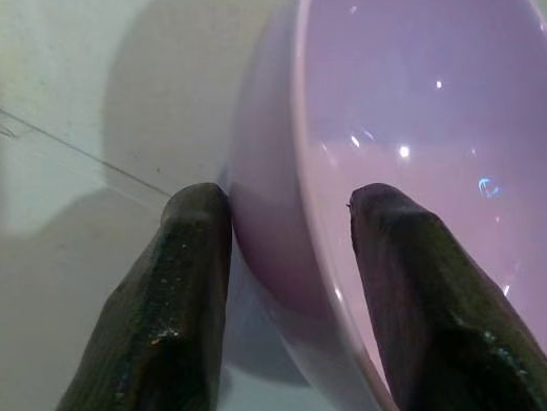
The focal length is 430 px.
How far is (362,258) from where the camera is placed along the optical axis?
0.085 metres

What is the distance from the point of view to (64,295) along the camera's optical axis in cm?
9.8

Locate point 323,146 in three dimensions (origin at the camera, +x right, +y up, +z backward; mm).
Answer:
(20, 23, -166)

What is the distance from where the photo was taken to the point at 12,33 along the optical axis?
102mm

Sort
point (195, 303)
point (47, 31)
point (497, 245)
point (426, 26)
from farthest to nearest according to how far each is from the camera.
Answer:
point (497, 245), point (426, 26), point (47, 31), point (195, 303)

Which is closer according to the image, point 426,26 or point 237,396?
point 237,396

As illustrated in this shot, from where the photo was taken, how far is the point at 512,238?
0.179 m

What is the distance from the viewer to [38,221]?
0.099 m

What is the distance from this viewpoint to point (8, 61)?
10.1 cm

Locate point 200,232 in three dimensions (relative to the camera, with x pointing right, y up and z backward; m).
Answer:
(-0.013, -0.005, -0.075)

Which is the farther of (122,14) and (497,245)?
(497,245)

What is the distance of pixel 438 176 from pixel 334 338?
4.92 inches

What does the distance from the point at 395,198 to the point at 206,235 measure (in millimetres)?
39

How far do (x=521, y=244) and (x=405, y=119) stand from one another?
73mm

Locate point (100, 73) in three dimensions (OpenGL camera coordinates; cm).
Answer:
(-4.7, 3.6, -11.4)

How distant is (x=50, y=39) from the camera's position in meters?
0.108

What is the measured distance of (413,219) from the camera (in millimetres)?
75

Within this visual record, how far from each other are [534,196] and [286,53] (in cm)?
14.8

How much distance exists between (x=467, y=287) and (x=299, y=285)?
2.7 cm

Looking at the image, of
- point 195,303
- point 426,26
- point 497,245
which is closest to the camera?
point 195,303

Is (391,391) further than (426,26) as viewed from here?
No

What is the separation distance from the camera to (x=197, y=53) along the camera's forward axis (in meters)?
0.134
